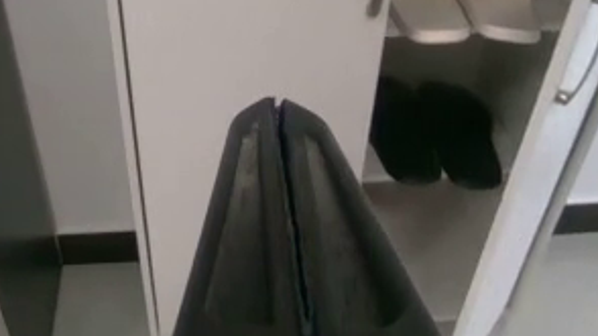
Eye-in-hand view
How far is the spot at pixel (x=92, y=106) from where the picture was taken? About 100.7 centimeters.
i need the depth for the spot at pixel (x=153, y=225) About 77.1 centimeters.
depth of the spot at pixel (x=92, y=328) About 109.6 centimeters.
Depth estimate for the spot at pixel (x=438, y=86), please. About 101.6 centimeters.
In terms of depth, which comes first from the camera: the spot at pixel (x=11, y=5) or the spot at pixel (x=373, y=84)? The spot at pixel (x=373, y=84).
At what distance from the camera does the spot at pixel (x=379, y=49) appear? About 67.4 centimeters.
